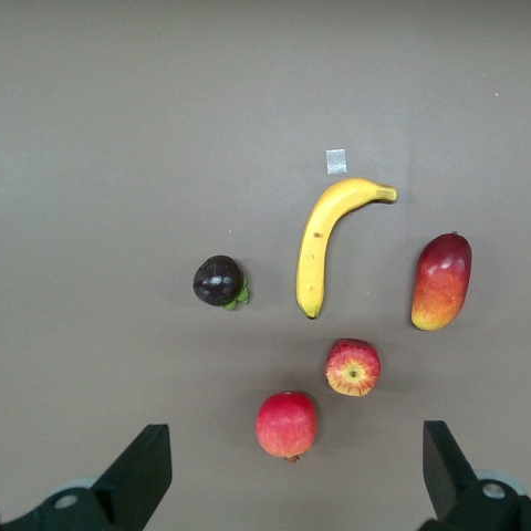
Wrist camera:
Width across the apple seen at (353, 367), please. In centimetres, please.
roughly 6 cm
Can you tell how far the banana is from the camera (centimetres)?
The depth is 52 cm.
How far does the apple seen at (353, 367) sit from the banana seen at (353, 193) (centimetres)?
Roughly 21 cm.
What distance separates the apple seen at (353, 367) from the camera (centimetres)?
Roughly 50 cm.
